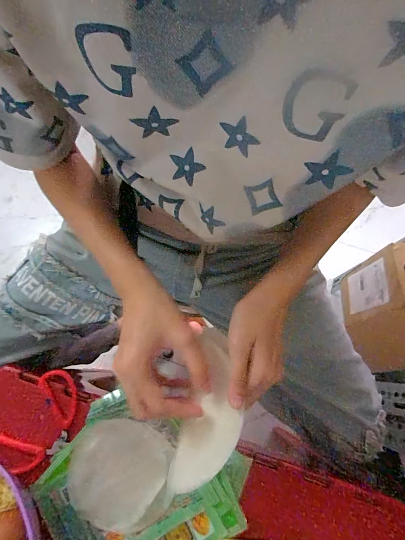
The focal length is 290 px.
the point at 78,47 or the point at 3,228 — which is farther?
the point at 3,228

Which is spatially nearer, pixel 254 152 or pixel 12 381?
pixel 254 152

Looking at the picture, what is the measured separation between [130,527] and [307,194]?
0.459 meters

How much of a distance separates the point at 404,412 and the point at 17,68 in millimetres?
713

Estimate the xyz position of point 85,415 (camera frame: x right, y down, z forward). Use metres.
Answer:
(-0.171, 0.212, 0.425)

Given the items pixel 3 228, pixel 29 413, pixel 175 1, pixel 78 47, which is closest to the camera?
pixel 175 1

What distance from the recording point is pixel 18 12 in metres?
0.163

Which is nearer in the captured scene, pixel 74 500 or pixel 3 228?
pixel 74 500

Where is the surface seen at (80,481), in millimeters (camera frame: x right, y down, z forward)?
(-165, 286, 397)

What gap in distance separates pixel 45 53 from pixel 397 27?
206 millimetres

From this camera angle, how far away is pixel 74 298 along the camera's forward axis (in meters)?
0.436

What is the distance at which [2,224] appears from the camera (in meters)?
1.056

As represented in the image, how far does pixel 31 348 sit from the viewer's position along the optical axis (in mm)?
449

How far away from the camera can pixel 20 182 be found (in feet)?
3.655

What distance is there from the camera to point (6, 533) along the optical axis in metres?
0.303

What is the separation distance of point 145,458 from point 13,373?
0.777 feet

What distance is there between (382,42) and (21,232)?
1.204m

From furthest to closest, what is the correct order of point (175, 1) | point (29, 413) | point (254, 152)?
1. point (29, 413)
2. point (254, 152)
3. point (175, 1)

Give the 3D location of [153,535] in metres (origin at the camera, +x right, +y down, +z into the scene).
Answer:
(-0.065, 0.346, 0.386)

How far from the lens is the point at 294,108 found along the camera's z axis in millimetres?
195

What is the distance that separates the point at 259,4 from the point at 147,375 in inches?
10.65

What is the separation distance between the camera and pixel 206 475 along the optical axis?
0.260 meters

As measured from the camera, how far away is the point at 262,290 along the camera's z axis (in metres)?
0.288
